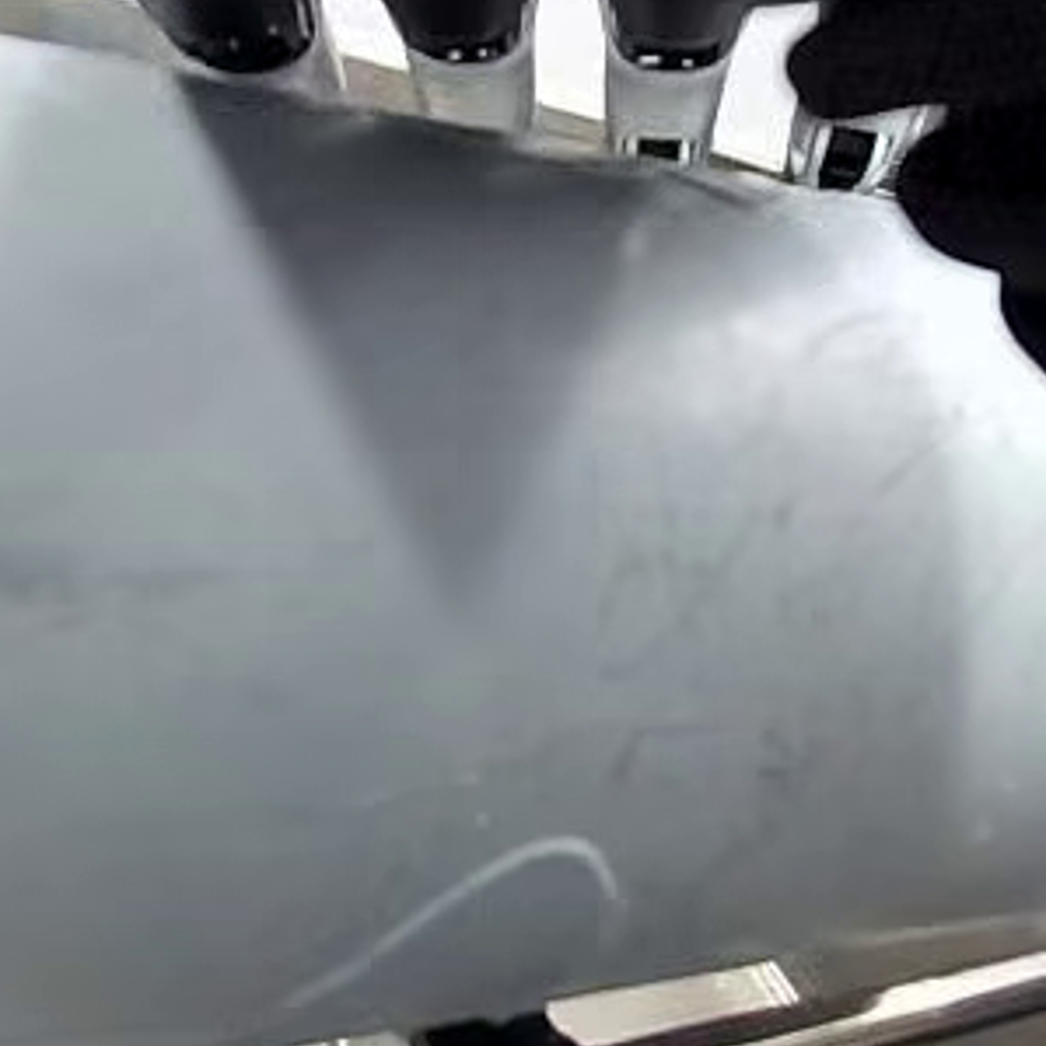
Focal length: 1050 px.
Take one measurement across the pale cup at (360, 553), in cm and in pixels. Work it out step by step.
True size ≈ 7.9 cm
Endpoints: (282, 98), (441, 1019)
Size in pixels = √((441 - 282)² + (1019 - 98)²) = 935 px
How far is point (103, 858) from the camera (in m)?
0.072
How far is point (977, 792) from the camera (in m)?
0.102
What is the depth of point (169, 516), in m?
0.072
